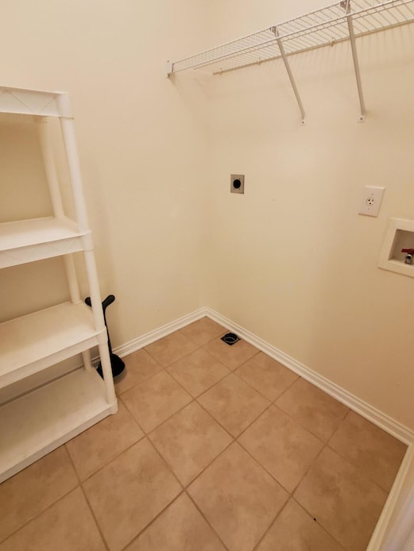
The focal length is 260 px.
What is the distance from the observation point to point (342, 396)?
1.45 meters

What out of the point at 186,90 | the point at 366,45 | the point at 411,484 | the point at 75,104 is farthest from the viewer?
the point at 186,90

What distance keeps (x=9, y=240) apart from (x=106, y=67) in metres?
0.91

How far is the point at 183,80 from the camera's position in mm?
1464

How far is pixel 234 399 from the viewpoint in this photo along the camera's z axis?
1.47m

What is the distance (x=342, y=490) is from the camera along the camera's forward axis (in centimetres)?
109

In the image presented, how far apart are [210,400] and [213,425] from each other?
141mm

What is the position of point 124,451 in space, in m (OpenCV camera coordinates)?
(-0.36, 0.78, 1.23)

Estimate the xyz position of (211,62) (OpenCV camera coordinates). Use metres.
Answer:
(0.03, -1.04, 1.22)

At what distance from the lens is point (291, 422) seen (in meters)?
1.35

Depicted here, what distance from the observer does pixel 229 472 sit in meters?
1.15

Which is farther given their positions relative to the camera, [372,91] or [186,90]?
[186,90]

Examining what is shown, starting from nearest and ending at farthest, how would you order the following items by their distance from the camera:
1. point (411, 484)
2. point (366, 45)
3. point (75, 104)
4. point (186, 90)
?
1. point (411, 484)
2. point (366, 45)
3. point (75, 104)
4. point (186, 90)

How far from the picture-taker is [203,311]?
2.19 m

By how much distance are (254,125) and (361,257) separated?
35.6 inches

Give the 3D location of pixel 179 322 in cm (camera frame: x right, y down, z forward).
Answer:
(-20, 35, 204)

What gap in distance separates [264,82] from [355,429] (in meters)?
1.81

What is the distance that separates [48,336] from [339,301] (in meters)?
1.37

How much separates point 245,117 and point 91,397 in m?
1.72

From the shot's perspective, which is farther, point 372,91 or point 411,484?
point 372,91

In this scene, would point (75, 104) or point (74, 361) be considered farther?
point (74, 361)

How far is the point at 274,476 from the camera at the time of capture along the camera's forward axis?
3.72ft

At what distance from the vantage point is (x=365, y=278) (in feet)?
3.93
